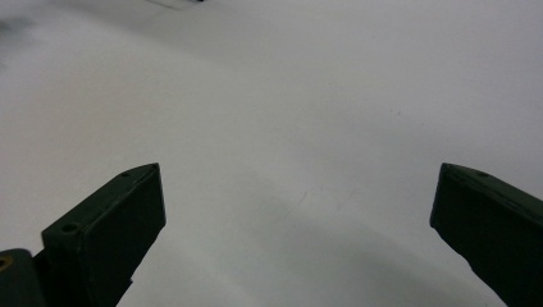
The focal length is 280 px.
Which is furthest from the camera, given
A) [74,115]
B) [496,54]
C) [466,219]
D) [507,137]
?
[74,115]

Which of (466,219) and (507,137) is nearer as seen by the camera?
(466,219)

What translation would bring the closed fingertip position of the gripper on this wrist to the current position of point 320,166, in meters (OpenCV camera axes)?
(0.019, 0.001, 0.043)

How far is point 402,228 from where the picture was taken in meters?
0.128

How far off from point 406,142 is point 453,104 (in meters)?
0.045

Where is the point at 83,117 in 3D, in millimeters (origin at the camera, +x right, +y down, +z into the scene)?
(-146, -28, 216)

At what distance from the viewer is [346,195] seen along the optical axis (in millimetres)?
143

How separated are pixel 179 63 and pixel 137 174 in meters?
0.187

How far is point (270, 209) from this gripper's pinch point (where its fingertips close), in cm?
4.0

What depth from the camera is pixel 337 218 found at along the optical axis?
0.447 ft

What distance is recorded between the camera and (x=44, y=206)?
167 millimetres

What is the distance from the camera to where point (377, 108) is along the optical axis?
0.582ft

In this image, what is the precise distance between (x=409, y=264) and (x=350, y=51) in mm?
162

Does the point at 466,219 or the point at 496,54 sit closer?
the point at 466,219

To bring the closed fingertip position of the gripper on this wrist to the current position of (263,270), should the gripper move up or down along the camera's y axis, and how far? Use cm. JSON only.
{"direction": "down", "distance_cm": 4.7}

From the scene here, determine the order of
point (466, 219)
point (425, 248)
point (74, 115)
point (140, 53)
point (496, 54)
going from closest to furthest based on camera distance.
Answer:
1. point (466, 219)
2. point (425, 248)
3. point (496, 54)
4. point (74, 115)
5. point (140, 53)

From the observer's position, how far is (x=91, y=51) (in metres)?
0.282

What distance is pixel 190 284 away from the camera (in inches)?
4.99

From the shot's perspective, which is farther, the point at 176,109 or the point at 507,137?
the point at 176,109

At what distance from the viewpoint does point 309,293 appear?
0.117m

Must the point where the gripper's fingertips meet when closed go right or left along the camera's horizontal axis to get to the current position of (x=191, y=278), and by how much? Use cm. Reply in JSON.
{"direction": "left", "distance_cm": 4.6}

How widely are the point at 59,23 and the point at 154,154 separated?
0.952 ft

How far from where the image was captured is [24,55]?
299mm

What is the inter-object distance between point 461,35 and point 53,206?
1.004ft

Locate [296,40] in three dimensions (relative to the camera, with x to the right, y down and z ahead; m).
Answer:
(0.022, -0.097, 0.239)

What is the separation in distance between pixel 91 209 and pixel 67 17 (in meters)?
0.399

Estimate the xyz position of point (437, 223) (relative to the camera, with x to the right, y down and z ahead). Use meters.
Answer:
(0.054, 0.023, 0.089)
